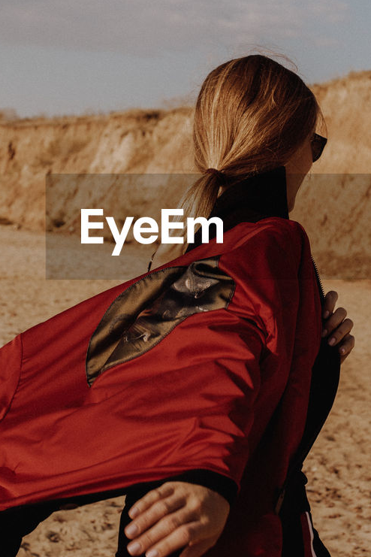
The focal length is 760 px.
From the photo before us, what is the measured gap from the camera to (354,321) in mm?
13328

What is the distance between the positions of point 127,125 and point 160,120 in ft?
6.06

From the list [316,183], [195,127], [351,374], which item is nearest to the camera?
[195,127]

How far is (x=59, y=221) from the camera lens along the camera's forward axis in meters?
34.2

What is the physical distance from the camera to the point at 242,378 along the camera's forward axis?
1.31 meters

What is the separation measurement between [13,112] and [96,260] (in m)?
28.8

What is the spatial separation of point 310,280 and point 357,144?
23195mm

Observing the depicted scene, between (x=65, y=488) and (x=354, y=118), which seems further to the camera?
(x=354, y=118)

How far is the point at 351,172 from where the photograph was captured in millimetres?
23226

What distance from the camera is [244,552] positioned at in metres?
1.40

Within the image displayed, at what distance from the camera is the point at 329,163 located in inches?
944

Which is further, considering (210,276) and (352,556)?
(352,556)

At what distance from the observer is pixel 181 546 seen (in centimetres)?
125

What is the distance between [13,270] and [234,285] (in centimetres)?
1645

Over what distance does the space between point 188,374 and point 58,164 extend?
37105 millimetres

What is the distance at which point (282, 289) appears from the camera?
1396 millimetres

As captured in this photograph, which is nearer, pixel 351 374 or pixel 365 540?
pixel 365 540

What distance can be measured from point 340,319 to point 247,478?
0.42 metres

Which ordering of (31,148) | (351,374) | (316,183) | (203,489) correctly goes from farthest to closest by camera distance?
(31,148)
(316,183)
(351,374)
(203,489)

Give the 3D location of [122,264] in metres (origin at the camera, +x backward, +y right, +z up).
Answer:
(-20.50, -1.70, 0.39)

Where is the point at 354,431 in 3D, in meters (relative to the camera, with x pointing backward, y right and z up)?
(-7.18, 1.55, -1.40)

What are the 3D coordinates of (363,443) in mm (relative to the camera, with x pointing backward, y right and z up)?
(-6878, 1554, -1443)

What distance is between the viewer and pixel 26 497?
55.0 inches
